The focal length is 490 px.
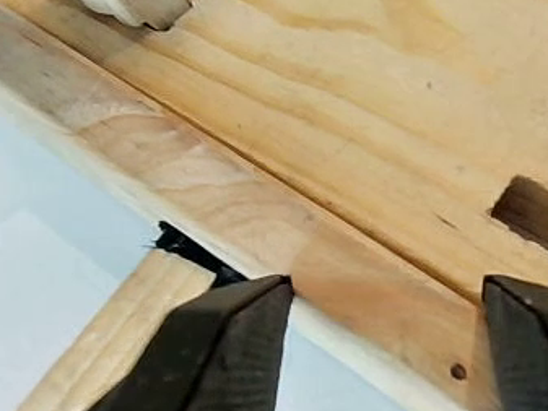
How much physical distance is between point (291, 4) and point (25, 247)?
99mm

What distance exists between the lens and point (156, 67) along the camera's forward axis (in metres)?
0.142

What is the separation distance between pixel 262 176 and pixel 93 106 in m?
0.046

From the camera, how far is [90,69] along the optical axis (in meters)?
0.140

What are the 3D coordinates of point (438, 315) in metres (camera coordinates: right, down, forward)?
(0.032, 0.022, 0.091)

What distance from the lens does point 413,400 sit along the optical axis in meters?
0.096

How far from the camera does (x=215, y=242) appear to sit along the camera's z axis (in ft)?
0.367

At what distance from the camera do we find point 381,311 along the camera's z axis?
0.094 meters

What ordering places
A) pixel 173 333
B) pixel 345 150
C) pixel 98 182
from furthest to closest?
pixel 98 182 → pixel 345 150 → pixel 173 333

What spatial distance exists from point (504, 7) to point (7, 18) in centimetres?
13.1

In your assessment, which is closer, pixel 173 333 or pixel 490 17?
pixel 173 333

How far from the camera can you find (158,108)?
12.9 cm

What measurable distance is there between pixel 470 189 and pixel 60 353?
107mm

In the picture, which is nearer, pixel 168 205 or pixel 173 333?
pixel 173 333

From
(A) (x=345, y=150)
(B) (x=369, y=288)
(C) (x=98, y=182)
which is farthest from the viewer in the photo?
(C) (x=98, y=182)

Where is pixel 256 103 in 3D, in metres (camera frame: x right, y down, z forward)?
(-0.004, -0.025, 0.129)

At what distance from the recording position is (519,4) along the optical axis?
0.133 metres

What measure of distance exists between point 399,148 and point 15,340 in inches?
4.19

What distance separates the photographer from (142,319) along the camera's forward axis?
129mm

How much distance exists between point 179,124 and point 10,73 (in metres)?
0.046

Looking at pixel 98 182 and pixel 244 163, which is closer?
pixel 244 163

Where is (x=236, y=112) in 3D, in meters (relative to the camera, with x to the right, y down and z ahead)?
(-0.008, -0.022, 0.129)

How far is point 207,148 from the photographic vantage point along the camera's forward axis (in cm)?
11.9
